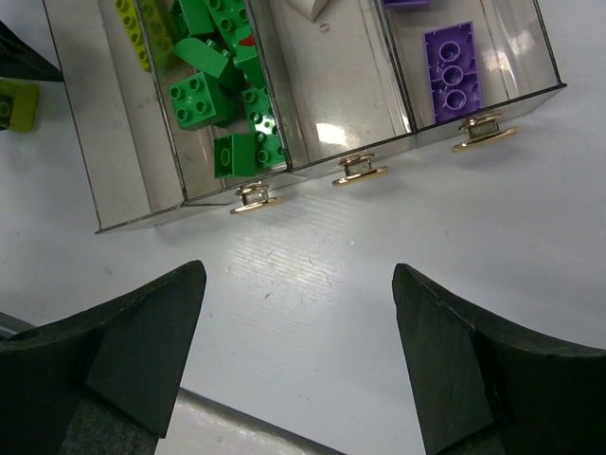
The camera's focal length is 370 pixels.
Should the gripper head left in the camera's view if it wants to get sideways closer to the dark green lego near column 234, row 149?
yes
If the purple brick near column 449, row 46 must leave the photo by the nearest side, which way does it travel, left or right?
right
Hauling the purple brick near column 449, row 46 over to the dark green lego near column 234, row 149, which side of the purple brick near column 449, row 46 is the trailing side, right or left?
right
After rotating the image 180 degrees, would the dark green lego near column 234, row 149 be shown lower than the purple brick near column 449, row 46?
no
